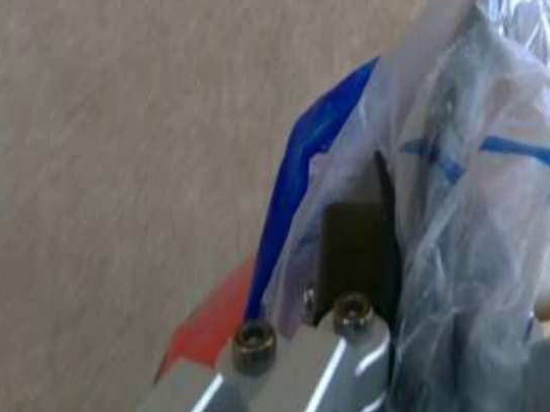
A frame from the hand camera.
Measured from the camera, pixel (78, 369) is 399 millimetres away.
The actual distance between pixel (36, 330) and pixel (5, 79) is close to 141 millimetres.
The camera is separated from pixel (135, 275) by 422 millimetres.
